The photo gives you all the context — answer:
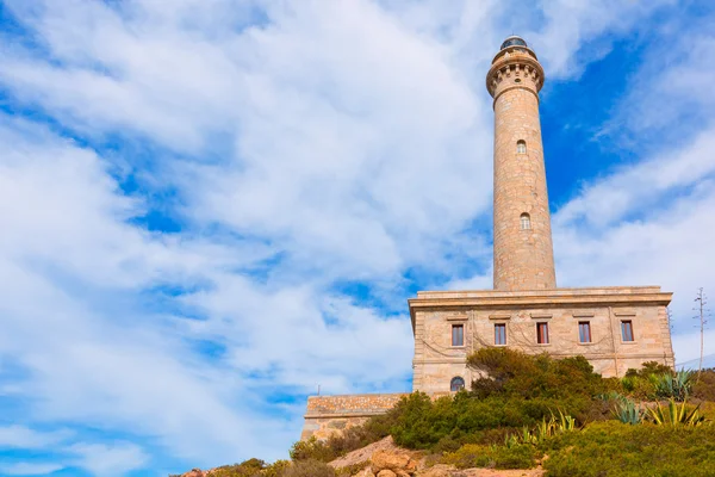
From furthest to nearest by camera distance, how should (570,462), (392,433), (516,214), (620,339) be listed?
(516,214) → (620,339) → (392,433) → (570,462)

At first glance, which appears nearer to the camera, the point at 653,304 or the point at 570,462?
the point at 570,462

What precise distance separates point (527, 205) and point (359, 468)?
724 inches

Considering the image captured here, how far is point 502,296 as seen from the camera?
2891cm

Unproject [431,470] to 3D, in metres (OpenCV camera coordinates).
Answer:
(2.04, 6.34, 17.59)

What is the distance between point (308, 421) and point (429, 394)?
18.5ft

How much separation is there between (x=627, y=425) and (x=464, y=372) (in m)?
10.00

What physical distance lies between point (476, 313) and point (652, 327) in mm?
7466

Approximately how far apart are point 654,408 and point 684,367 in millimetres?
6223

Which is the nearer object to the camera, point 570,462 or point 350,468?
point 570,462

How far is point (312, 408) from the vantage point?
29.1 meters

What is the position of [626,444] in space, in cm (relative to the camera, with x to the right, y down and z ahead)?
(688, 527, 1648)

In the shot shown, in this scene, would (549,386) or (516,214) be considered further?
(516,214)

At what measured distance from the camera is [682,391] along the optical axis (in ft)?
73.3

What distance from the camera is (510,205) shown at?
33.1 meters

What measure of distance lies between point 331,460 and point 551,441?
8.84 m

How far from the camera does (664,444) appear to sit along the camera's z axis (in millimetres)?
16172

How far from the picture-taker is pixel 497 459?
55.4 feet

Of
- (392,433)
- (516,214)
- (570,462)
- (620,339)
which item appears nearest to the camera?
(570,462)

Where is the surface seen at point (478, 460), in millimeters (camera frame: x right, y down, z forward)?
(3243, 5958, 17250)

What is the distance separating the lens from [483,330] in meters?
28.6

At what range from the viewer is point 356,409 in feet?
94.2

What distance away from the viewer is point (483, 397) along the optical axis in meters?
23.6
